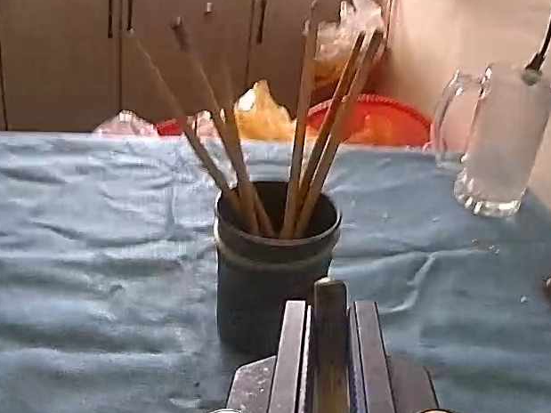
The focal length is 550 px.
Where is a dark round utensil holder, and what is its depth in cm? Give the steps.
Location: (258, 271)
Edge pixels: (217, 277), (325, 274)
Size in pixels = √((325 - 217)² + (277 - 274)²) = 108 px
True size ≈ 6.9 cm
Depth = focal length × true size / size in pixels = 550 × 6.9 / 108 = 35.1 cm
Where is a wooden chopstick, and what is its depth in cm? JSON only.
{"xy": [343, 110], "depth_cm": 36.8}
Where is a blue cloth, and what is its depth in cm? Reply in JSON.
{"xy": [26, 311], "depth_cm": 35.0}
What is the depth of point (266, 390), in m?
0.093
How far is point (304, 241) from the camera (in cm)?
32.2
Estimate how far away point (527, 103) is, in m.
0.533
